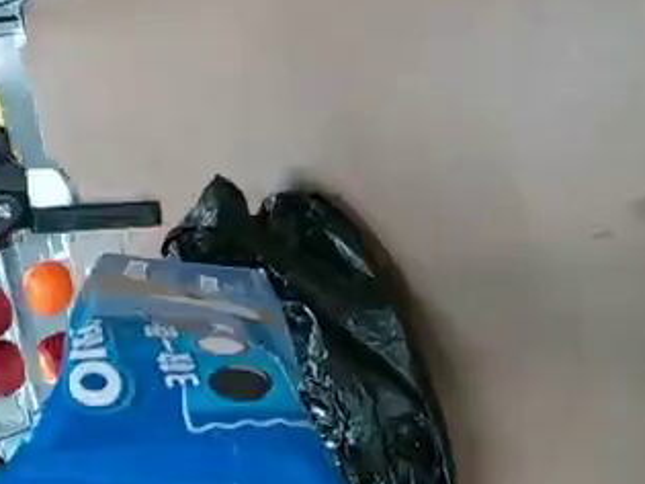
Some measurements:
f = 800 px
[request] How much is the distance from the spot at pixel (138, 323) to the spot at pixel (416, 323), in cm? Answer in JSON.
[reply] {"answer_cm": 53.2}
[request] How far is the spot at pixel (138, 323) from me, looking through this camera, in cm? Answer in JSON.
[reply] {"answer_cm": 17.3}
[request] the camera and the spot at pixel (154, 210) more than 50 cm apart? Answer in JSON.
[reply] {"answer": false}
